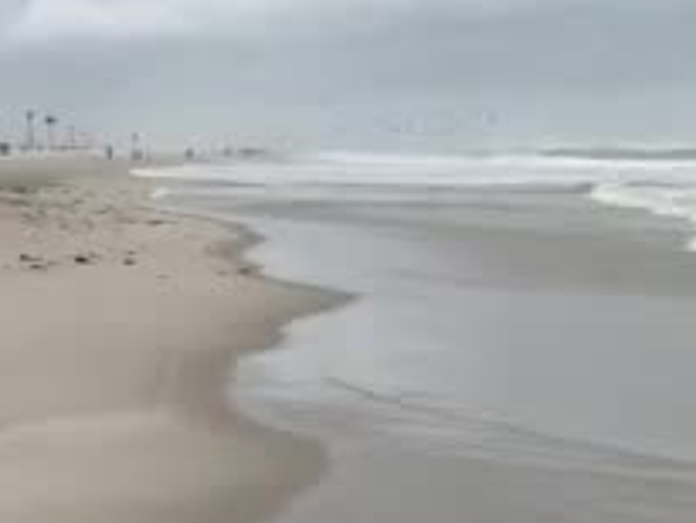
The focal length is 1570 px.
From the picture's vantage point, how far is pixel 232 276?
20.1 meters

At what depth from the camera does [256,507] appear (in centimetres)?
804

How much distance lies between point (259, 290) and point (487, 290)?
2.65 metres

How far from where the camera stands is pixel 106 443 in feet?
31.0

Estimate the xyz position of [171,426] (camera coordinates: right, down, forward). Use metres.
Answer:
(-1.15, 1.07, 10.15)

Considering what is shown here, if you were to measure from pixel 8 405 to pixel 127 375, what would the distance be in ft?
5.60

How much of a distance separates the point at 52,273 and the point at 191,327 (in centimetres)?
481

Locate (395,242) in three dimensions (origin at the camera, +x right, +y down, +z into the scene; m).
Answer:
(0.77, -0.31, 26.36)

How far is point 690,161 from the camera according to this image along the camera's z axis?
77799mm

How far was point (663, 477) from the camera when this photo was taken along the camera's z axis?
8.80 meters

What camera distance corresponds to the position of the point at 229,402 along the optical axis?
11169 millimetres

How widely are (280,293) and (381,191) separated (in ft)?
99.6

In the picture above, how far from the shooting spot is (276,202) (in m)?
43.0

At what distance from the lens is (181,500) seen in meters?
8.11

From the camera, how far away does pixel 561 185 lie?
171 feet

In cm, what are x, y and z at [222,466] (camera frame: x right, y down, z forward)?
(-72, 117, 894)
